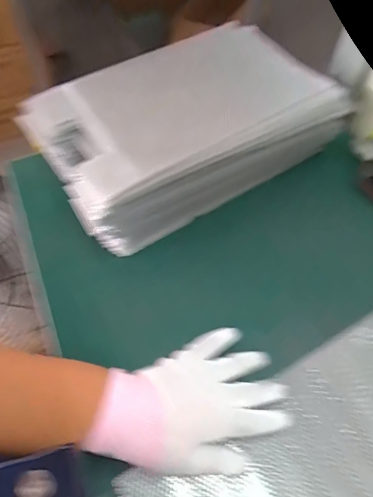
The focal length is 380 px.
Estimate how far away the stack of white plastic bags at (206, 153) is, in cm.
53.0
